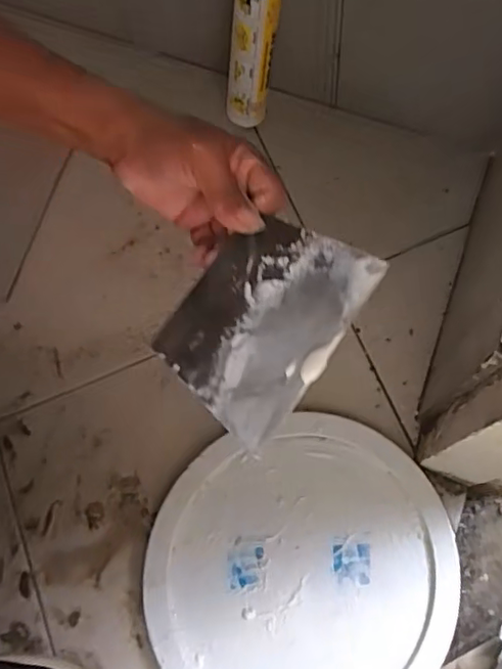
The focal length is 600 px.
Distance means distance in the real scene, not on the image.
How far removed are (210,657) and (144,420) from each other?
243 mm

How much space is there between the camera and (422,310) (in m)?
0.689

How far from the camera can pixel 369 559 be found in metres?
0.609

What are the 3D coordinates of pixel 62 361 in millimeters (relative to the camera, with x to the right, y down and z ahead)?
(-210, 28, 722)

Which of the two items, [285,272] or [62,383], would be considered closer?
[285,272]

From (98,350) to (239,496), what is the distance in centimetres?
23.6

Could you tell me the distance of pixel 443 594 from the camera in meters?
0.586

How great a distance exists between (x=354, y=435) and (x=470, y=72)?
1.462 feet

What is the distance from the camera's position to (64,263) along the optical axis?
785 millimetres

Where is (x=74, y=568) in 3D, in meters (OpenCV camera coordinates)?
(-0.175, 0.236, 0.655)

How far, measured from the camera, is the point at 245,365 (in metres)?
0.388

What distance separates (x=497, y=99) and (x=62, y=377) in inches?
24.01

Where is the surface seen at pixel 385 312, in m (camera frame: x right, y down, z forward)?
(0.162, -0.027, 0.698)

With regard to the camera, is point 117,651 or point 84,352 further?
point 84,352

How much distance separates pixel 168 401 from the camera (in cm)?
68.9

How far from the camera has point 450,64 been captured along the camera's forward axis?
26.47 inches

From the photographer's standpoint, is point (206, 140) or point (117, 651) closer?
point (206, 140)

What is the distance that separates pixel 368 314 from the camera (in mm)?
701

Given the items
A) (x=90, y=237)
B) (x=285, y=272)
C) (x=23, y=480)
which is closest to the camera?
(x=285, y=272)

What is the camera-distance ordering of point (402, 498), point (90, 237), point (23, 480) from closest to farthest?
point (402, 498) → point (23, 480) → point (90, 237)

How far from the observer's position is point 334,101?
2.607ft

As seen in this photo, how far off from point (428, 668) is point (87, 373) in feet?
1.529

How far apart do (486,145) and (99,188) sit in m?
0.515
